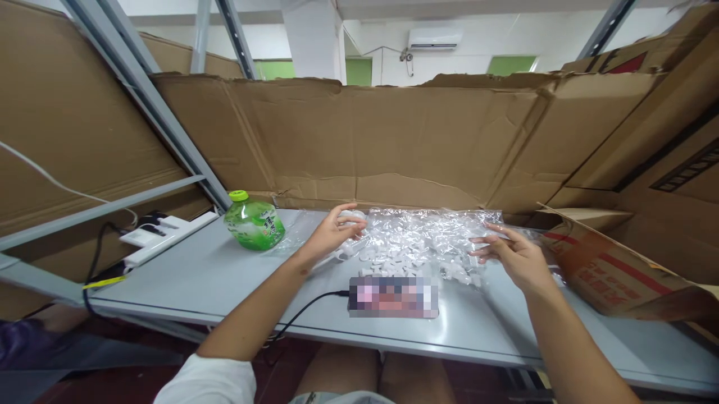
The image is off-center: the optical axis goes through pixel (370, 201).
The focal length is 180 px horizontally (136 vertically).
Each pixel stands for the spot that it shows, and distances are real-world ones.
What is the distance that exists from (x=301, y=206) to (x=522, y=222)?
73.5 cm

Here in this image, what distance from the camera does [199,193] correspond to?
0.607 metres

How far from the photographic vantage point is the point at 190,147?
49.8cm

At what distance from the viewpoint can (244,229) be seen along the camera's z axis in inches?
14.96

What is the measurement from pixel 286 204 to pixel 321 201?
128mm

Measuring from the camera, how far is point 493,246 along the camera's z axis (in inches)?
11.31

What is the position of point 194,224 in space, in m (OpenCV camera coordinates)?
(-0.514, 0.091, 0.518)

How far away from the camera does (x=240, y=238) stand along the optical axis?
406mm

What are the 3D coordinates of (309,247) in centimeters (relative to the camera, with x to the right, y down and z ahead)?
(-9.3, 9.5, 27.3)

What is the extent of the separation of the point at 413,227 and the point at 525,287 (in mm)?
266

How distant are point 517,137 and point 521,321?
48.2 centimetres

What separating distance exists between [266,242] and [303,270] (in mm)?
215

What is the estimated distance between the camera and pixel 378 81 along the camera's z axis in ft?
9.335

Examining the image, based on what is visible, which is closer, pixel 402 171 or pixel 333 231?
pixel 333 231

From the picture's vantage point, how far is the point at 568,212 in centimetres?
43.8

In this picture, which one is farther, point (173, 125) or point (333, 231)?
point (173, 125)

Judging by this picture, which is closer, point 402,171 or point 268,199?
point 402,171

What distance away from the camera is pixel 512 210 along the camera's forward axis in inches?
20.98

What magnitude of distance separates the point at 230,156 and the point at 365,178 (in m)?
0.416

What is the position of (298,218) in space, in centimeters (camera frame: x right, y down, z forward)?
(-22.8, 7.5, 56.0)

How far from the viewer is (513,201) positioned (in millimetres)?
511
